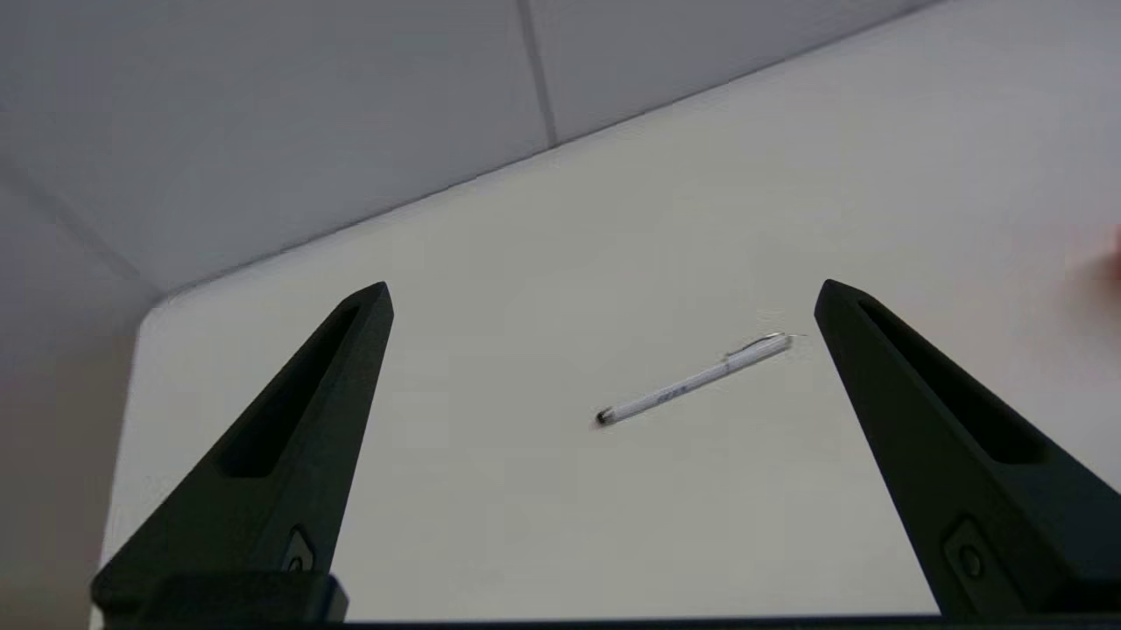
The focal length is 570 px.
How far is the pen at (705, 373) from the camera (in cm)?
38.7
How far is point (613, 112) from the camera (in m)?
0.56
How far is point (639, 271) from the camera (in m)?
0.44
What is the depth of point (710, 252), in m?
0.44
